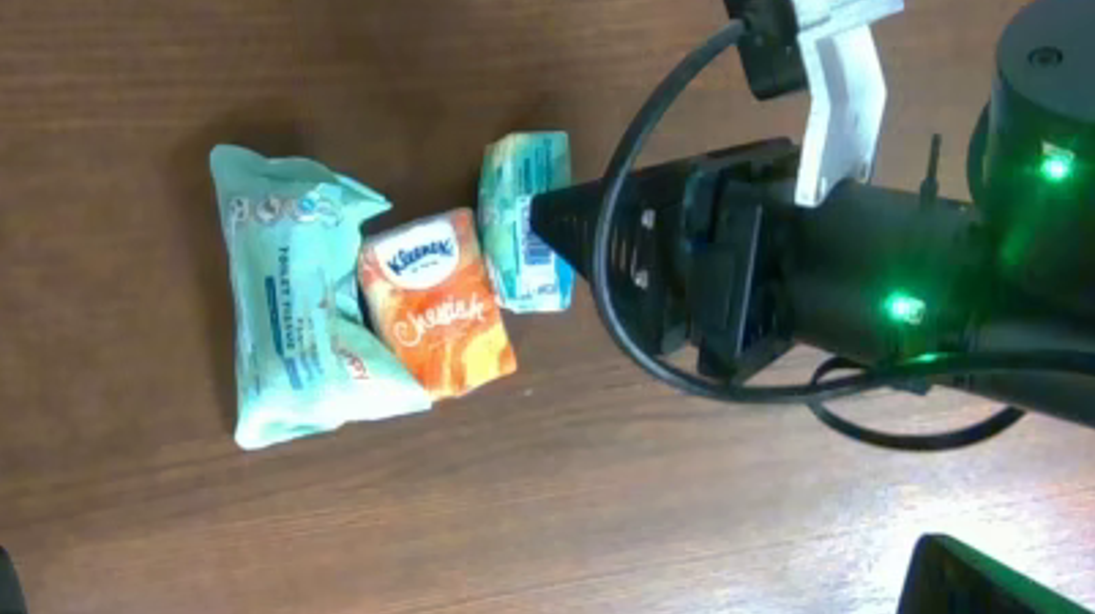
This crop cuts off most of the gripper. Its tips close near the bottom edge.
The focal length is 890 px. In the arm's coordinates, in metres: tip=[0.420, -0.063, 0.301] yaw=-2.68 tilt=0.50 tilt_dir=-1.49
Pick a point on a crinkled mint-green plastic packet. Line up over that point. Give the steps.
Crinkled mint-green plastic packet: at (323, 380)
Spot straight below the gripper: (334, 363)
Offset right in the image ~ -0.005 m
Offset up in the image ~ -0.008 m
Image right, in the arm's axes = (cos(yaw), sin(yaw)) = (cos(-2.68), sin(-2.68)) = (-0.895, -0.445)
Image up, in the arm's axes = (-sin(yaw), cos(yaw)) = (0.445, -0.895)
Move = offset right * image right + offset up * image up = -0.005 * (-0.895, -0.445) + (-0.008) * (0.445, -0.895) = (0.001, 0.009) m
New position = tip + move = (0.420, -0.063) + (0.001, 0.009) = (0.421, -0.054) m
Length of the move = sqrt(0.001**2 + 0.009**2) = 0.009 m
Lined up already (within 0.02 m)? 0.009 < 0.02, so yes
